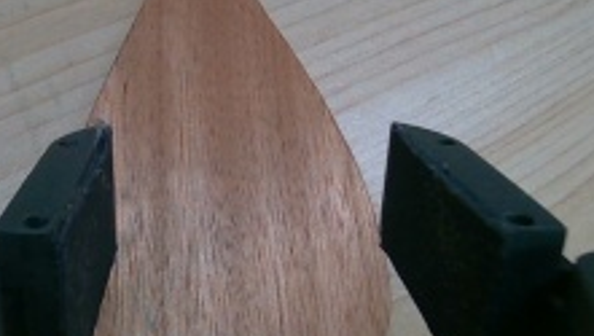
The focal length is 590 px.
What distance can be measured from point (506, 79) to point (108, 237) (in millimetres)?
132

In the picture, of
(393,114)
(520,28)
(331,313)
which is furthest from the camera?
(520,28)

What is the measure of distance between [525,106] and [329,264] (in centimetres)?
8.0

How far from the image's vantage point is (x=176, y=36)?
0.152 m

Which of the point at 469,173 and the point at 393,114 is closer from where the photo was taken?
the point at 469,173

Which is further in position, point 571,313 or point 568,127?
point 568,127

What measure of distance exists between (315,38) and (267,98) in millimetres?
31

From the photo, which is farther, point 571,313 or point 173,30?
point 173,30

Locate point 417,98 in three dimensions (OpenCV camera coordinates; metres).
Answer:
(0.033, -0.020, 0.172)

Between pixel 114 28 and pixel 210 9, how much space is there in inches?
1.11

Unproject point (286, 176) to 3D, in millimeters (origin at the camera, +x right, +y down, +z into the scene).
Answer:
(-3, 2, 145)

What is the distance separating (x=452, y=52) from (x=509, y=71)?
1.7 centimetres

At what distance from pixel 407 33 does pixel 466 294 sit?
0.365ft

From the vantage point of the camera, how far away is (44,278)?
0.066 meters

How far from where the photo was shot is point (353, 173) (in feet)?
0.490

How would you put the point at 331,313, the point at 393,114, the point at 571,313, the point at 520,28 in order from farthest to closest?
the point at 520,28, the point at 393,114, the point at 331,313, the point at 571,313

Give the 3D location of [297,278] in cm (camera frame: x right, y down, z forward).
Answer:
(-0.1, 2.5, 13.6)

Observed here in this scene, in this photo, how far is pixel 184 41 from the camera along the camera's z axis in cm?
15.2

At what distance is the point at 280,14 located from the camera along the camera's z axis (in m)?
0.172

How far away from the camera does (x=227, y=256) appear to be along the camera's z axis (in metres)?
0.134

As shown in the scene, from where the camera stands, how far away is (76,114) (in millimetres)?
147

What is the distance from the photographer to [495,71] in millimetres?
181

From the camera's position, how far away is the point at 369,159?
162 millimetres
